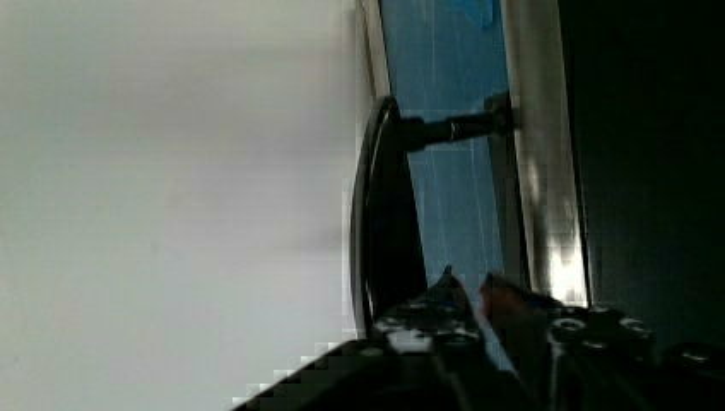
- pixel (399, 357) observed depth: 11.0 centimetres
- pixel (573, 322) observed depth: 12.9 centimetres
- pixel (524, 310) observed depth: 14.8 centimetres
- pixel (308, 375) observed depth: 9.7 centimetres
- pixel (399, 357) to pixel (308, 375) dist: 2.1 centimetres
